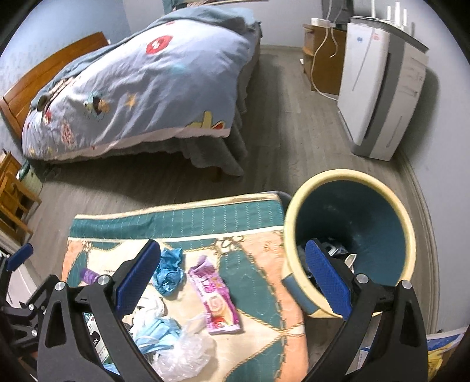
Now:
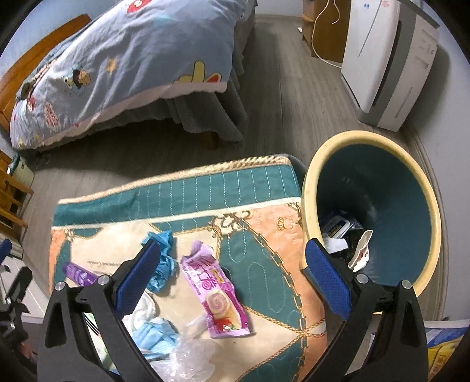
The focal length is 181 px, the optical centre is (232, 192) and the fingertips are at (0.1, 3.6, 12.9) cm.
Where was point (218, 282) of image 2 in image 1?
[217, 287]
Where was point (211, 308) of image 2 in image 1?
[211, 307]
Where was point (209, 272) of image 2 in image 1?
[210, 280]
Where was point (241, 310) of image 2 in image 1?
[234, 311]
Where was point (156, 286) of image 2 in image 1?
[167, 289]
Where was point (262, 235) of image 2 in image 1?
[252, 254]
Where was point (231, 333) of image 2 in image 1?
[225, 328]
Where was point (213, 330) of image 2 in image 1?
[211, 326]
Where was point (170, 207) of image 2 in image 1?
[181, 230]
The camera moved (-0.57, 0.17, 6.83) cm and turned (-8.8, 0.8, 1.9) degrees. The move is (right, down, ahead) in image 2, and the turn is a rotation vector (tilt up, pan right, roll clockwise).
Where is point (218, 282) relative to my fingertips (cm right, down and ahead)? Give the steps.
Same point in image 1: (217, 287)
Lens distortion: too large to triangulate
Depth by eye ≈ 17.1 cm
Right of the camera ≈ -1.4 cm
Down from the camera ≈ 9.4 cm
Offset = (right, down, depth) − fingertips = (-1.4, 9.4, 17.1) − (0.1, 3.6, 12.9) = (-1.5, 5.8, 4.2) cm
Is that point where the fingertips would close? no
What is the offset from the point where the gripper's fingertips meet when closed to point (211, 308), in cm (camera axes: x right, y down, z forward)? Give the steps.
Same point in image 1: (211, 307)
Lens distortion: too large to triangulate
Depth by eye ≈ 15.8 cm
Right of the camera ≈ -2.1 cm
Down from the camera ≈ 11.9 cm
Offset = (right, down, depth) − fingertips = (-2.1, 11.9, 15.8) − (0.1, 3.6, 12.9) = (-2.2, 8.3, 2.9) cm
Is that point where the fingertips would close? no
